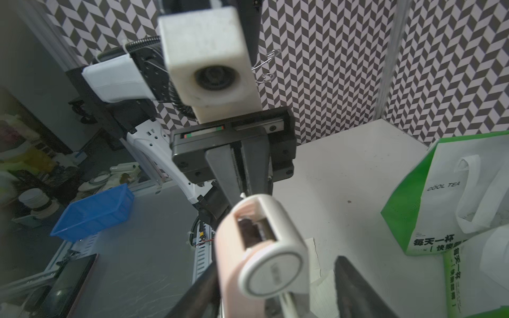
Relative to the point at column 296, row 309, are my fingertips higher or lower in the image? In the image, the fingertips appear higher than the point at column 296, row 309.
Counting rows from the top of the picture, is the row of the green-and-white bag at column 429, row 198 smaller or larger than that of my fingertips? The row number is smaller for the green-and-white bag at column 429, row 198.
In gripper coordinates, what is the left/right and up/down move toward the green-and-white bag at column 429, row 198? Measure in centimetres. It's 29.5 cm right and 10.9 cm down in the gripper's frame.
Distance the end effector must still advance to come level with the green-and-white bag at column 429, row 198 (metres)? The green-and-white bag at column 429, row 198 is 0.209 m ahead.
